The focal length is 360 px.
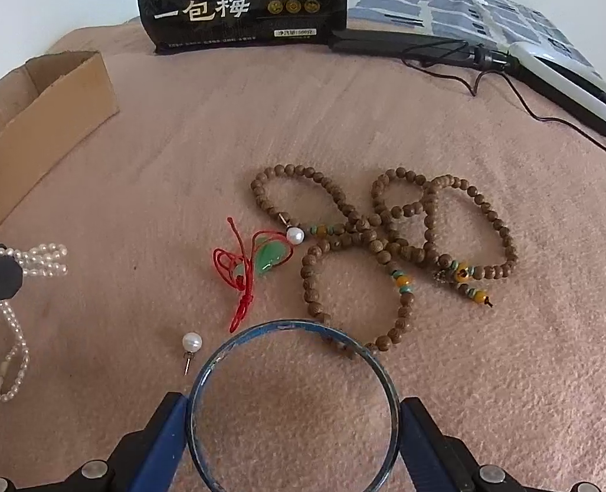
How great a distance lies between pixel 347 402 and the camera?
0.13 meters

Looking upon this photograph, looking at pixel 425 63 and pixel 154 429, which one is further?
pixel 425 63

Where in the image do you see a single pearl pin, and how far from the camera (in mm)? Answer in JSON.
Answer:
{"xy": [190, 343], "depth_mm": 143}

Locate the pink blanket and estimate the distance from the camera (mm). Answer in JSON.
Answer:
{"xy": [12, 342], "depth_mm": 146}

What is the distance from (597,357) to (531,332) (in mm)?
47

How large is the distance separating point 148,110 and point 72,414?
0.25 m

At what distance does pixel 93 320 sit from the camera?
15.5 centimetres

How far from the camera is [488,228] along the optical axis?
0.19 metres

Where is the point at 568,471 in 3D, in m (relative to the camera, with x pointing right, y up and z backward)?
(0.122, -0.093, -0.106)

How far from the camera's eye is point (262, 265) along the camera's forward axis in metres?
0.17

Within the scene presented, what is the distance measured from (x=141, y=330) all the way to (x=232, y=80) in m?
0.25

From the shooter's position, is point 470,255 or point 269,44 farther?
point 269,44

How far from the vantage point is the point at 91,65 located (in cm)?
23.2

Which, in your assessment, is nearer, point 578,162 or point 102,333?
point 102,333

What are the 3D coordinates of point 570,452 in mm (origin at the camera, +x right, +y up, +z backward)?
(125, -87, -111)

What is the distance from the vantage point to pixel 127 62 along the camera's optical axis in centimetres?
37.6

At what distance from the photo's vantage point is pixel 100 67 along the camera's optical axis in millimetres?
243

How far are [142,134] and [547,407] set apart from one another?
31.3 cm

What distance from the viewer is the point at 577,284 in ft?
0.55

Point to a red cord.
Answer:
(269, 259)
